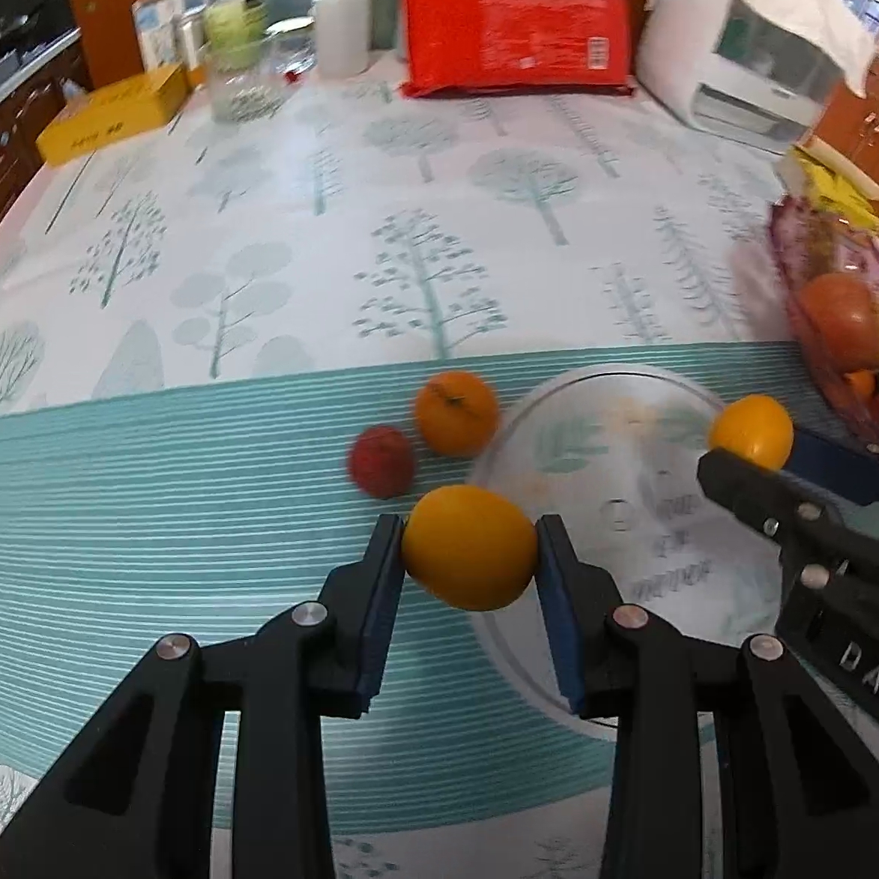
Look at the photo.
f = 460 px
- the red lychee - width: 30 millimetres
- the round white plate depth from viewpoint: 237 millimetres
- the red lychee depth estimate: 187 millimetres
